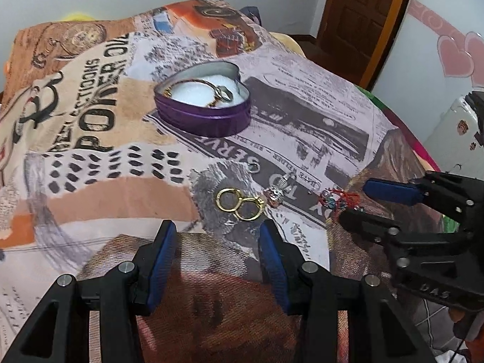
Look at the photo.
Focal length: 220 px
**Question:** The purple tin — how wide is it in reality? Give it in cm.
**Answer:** 9.4 centimetres

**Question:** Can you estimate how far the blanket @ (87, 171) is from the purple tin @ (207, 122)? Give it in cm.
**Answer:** 11.4 centimetres

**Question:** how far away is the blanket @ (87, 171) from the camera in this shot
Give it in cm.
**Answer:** 15.5 centimetres

